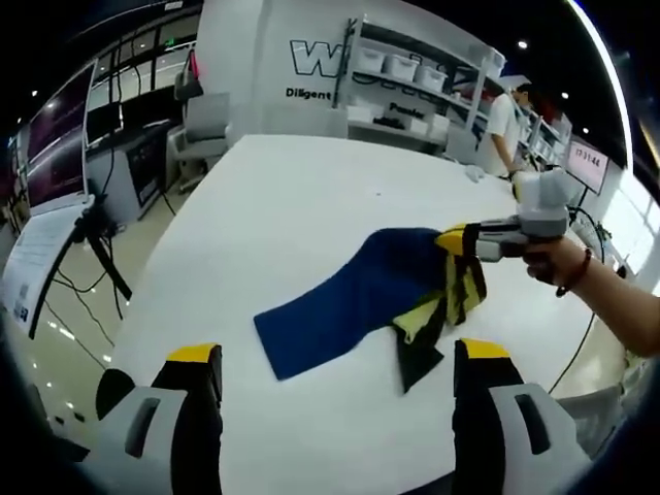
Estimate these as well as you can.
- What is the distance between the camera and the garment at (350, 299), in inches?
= 11.4
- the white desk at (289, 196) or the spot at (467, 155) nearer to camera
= white desk at (289, 196)
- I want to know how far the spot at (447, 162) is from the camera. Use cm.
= 107.7
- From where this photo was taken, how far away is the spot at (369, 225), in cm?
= 44.1
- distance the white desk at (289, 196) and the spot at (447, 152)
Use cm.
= 222.0
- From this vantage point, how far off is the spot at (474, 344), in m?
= 0.086
